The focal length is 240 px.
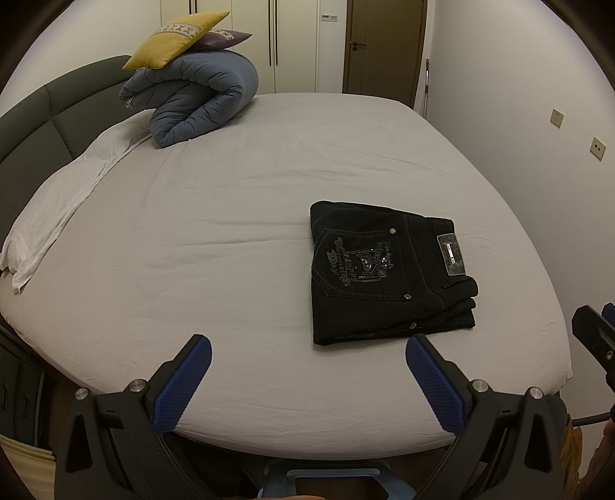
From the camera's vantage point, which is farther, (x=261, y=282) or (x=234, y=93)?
(x=234, y=93)

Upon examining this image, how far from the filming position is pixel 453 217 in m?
0.477

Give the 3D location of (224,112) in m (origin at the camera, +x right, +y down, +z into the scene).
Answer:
(-0.343, -0.644, 0.813)

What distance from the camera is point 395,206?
49.9cm

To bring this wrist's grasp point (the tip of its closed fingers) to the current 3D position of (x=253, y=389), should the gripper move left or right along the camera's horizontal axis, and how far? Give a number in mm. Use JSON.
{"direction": "left", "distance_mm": 68}

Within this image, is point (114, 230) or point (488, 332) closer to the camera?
point (488, 332)

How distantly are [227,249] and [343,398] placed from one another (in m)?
0.327

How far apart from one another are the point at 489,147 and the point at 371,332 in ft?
8.620

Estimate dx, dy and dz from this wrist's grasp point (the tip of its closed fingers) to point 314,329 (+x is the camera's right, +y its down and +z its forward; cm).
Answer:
(1.3, 5.1, 17.5)

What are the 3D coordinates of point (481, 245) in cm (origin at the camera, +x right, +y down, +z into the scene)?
(39.6, -4.3, 42.6)

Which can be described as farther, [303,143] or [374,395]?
[303,143]

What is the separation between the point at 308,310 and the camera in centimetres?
35.2

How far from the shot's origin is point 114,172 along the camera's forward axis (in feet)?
2.379

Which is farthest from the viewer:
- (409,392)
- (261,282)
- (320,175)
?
(320,175)

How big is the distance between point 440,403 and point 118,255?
625 millimetres

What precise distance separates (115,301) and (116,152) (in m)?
1.007

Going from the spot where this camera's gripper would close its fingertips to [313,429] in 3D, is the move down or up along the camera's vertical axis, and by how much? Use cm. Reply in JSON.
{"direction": "down", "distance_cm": 16.9}

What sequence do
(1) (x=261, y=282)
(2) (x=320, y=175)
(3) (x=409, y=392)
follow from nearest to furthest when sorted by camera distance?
1. (3) (x=409, y=392)
2. (1) (x=261, y=282)
3. (2) (x=320, y=175)

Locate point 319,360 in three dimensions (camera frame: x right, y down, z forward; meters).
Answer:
(0.019, 0.131, 0.306)

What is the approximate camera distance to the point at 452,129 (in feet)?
7.433

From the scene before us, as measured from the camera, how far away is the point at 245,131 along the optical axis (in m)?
0.811

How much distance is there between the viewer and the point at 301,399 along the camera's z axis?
269 millimetres

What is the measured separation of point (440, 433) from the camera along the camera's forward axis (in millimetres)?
223

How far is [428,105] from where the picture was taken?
2.694 metres

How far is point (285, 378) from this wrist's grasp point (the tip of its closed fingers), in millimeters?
199

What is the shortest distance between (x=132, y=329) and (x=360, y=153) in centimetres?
73.7

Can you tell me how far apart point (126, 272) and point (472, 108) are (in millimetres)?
3210
